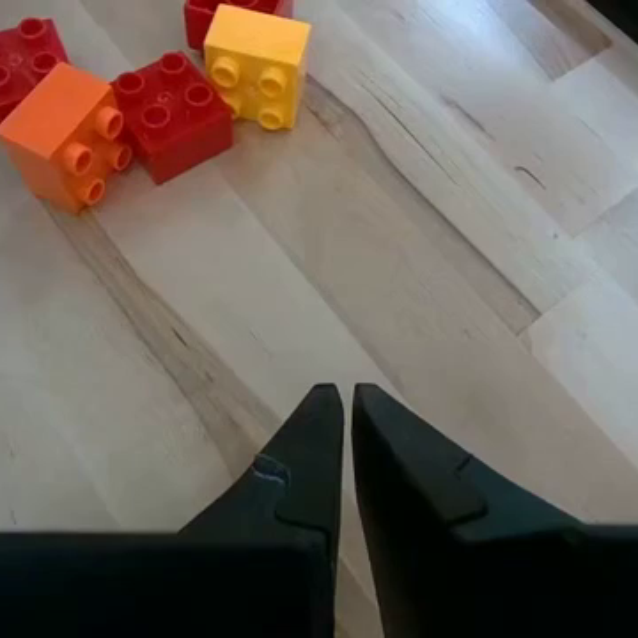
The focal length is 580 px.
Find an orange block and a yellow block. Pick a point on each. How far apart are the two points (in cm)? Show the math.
Orange block: at (59, 133), depth ≈ 16.7 cm
Yellow block: at (256, 41), depth ≈ 18.6 cm
Offset in the image plane ≈ 6.6 cm
Depth offset = 18.6 - 16.7 = 1.9 cm
Distance = √(offset in the image plane² + depth offset²) = √(6.6² + 1.9²) = 6.9 cm
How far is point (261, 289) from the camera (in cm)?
18.8
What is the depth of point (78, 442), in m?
0.166
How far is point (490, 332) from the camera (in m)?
0.189
